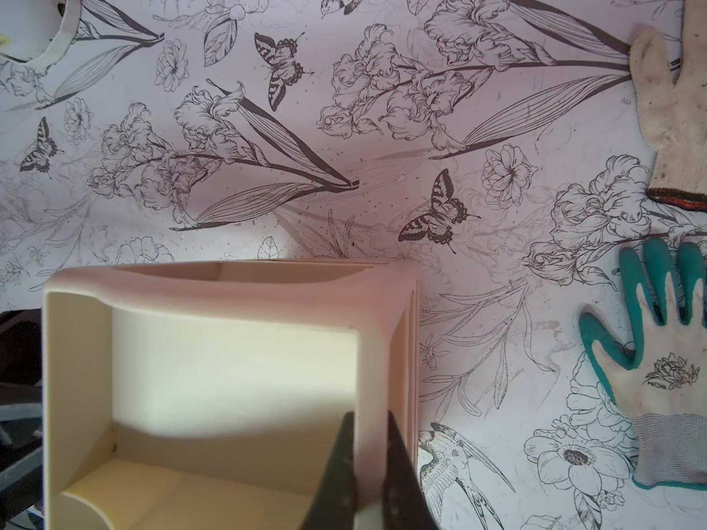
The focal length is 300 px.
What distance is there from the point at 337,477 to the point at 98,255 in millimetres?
546

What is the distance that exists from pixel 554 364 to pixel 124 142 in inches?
24.43

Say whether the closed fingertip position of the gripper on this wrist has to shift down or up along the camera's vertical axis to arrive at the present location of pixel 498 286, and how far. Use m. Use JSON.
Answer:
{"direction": "up", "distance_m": 0.027}

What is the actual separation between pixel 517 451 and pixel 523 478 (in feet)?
0.092

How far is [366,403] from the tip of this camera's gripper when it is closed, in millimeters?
32

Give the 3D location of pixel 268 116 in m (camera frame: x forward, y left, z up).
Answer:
(0.385, 0.108, 0.179)

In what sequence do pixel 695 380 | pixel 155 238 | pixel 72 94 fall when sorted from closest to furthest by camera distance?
1. pixel 695 380
2. pixel 155 238
3. pixel 72 94

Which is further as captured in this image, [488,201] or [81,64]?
[81,64]

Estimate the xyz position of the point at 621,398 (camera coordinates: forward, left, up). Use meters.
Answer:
(0.288, -0.270, -0.124)

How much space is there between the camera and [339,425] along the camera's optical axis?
0.387ft

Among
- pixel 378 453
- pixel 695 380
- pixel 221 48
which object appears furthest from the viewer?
pixel 221 48

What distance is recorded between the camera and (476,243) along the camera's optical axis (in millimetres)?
328

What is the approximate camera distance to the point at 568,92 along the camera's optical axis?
0.299 m

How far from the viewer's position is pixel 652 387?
0.277 meters

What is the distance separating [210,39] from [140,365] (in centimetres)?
43.0

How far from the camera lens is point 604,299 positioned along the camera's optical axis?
29.8 cm

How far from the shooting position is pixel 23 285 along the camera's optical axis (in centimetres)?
50.1

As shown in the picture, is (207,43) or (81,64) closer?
(207,43)

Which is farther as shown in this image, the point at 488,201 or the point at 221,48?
the point at 221,48

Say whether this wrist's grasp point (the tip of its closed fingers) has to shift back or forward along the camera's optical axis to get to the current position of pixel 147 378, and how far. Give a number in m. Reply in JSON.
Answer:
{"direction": "forward", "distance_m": 0.038}

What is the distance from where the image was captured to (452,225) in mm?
334

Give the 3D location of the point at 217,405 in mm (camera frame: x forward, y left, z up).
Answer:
(129, 56, -54)

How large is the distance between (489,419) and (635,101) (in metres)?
0.346

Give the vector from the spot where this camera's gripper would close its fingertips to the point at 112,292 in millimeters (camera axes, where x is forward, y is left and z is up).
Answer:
(8, 85, 41)

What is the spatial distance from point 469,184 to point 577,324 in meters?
0.181

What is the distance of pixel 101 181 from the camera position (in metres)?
0.455

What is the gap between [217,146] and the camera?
0.405 metres
